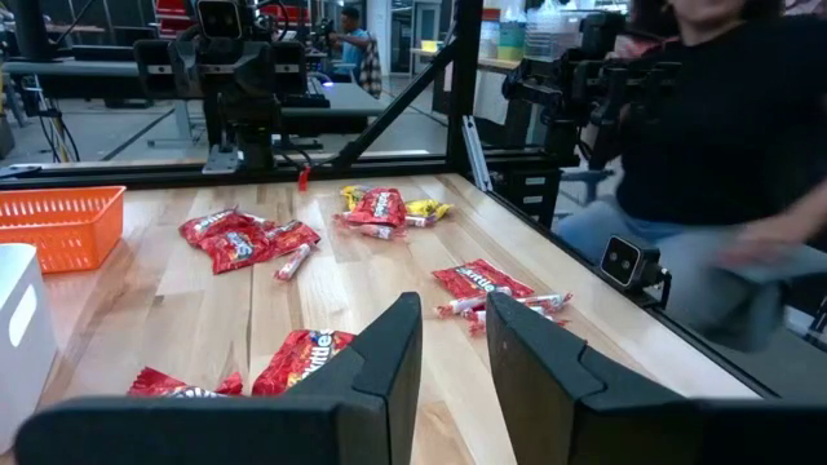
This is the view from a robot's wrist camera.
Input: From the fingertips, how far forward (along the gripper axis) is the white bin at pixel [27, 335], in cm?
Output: 13.3cm ahead.
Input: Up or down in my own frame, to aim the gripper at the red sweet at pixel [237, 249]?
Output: The gripper should go down.
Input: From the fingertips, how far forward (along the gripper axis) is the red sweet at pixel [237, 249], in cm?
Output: 32.7cm ahead.
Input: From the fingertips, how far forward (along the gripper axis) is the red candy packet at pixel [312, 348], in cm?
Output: 17.9cm ahead.
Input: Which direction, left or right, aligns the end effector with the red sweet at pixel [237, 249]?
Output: Confirmed: left.
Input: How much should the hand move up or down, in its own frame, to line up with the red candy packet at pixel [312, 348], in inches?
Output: Go 5.4in down.
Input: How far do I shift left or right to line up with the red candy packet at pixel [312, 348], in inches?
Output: I'd say 3.6in left.
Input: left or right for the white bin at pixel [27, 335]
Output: My answer: left.
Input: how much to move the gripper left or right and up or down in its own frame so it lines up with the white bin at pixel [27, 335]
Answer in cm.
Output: Move 26.3cm left and 9.6cm down.
